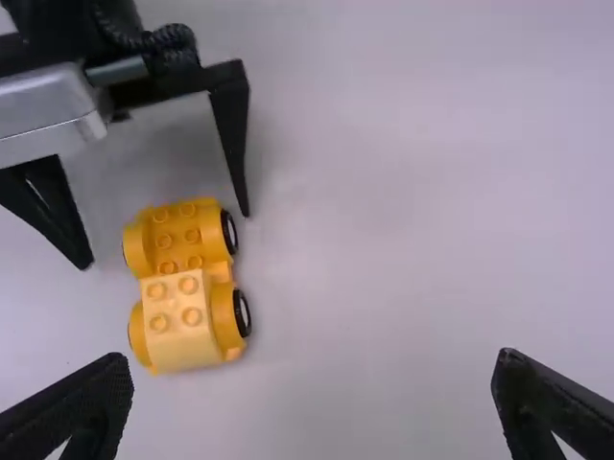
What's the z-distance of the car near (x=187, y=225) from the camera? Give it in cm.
Roughly 20.5 centimetres.

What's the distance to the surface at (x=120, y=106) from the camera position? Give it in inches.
Maybe 6.9 inches.

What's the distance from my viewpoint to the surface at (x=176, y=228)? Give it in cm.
Around 20.5 centimetres.

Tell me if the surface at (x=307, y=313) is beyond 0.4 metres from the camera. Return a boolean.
False

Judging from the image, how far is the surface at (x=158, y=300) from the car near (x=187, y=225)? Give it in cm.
Looks like 4.4 centimetres.

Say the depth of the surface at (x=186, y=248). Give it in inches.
Depth: 8.0 inches.

